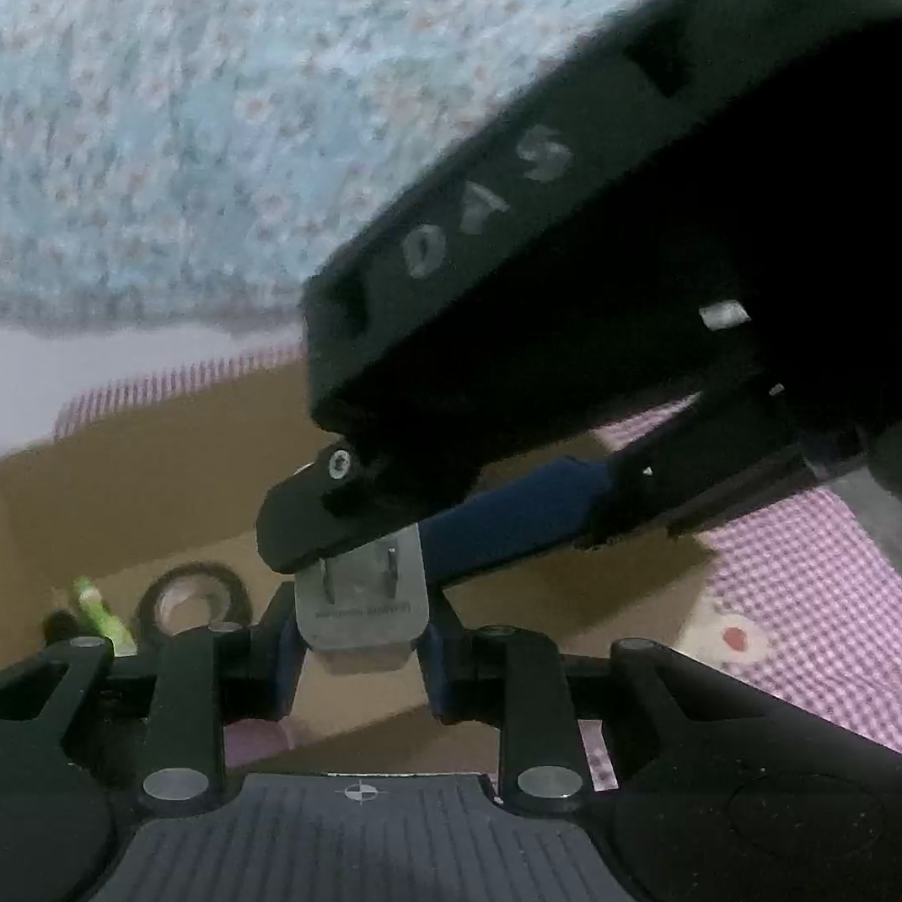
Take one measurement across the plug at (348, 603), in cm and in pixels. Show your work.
Actual span ≈ 2.5 cm
Opposite edges: (295, 612), (426, 592)
Apparent span = √((426 - 295)² + (612 - 592)²) = 133 px
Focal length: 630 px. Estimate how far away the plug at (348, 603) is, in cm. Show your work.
Distance = focal length × actual span / apparent span = 630 × 2.5 / 133 = 11.8 cm
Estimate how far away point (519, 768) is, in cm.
6.5
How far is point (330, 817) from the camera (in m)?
0.058
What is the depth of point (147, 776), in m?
0.061
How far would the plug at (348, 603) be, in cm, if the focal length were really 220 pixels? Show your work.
Distance = focal length × actual span / apparent span = 220 × 2.5 / 133 = 4.1 cm
